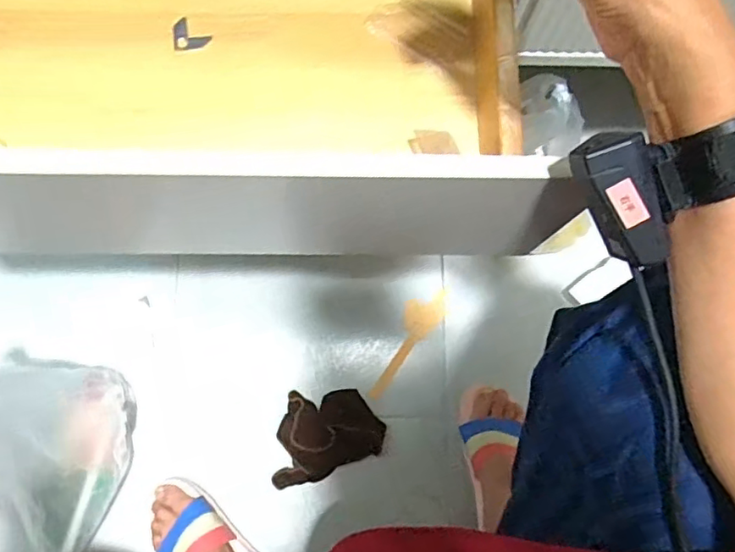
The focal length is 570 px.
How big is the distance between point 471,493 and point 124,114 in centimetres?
63.1

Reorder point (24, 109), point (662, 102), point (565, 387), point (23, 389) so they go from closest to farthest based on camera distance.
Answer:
1. point (662, 102)
2. point (565, 387)
3. point (24, 109)
4. point (23, 389)

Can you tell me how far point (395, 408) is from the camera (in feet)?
2.724

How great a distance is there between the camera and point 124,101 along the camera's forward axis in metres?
0.521

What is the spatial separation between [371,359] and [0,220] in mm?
580

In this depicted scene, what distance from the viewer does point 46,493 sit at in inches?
27.17

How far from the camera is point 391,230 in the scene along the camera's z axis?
2.368 ft

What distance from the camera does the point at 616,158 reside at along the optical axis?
28.2 centimetres

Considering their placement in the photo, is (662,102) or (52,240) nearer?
(662,102)

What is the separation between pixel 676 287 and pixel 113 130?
47.1 cm

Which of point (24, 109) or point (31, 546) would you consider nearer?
point (24, 109)

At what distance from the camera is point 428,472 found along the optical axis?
803 millimetres

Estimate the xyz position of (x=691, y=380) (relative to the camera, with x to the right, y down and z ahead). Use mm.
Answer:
(177, 57, 312)

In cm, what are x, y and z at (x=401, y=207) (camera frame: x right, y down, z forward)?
(4.2, -8.5, 70.4)

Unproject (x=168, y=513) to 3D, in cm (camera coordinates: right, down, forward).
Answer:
(-26.1, 31.2, 74.8)

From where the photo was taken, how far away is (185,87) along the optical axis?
0.523 meters

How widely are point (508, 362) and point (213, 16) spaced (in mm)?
588

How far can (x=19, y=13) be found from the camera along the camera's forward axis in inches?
20.60

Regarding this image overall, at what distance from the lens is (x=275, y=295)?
869 millimetres

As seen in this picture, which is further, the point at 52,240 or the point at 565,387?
the point at 52,240

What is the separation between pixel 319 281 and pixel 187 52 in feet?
1.337

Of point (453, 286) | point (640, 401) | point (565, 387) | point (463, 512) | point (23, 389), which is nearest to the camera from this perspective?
point (640, 401)

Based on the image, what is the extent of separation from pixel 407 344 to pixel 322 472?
0.220 meters
